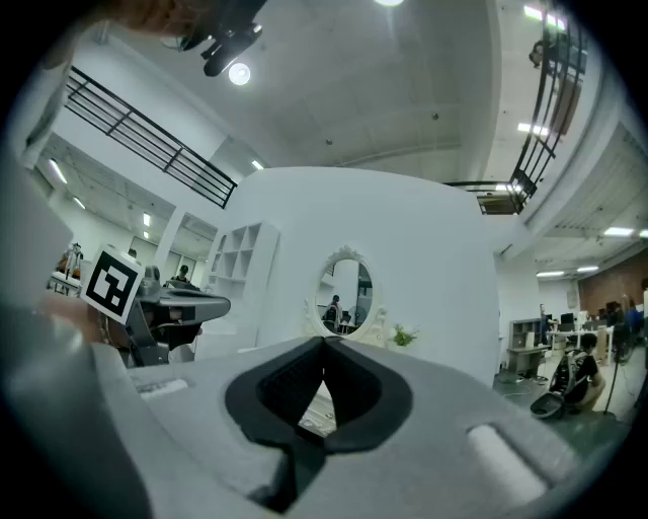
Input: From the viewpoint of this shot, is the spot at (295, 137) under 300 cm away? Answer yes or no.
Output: No
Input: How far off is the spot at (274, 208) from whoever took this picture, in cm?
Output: That's 194.6 cm.
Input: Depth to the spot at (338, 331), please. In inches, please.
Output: The depth is 41.0 in.
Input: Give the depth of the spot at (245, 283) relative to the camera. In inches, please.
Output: I'd say 51.4 in.
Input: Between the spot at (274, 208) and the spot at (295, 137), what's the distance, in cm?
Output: Straight line: 378.0 cm.
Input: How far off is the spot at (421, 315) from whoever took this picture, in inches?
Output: It's about 32.0 in away.
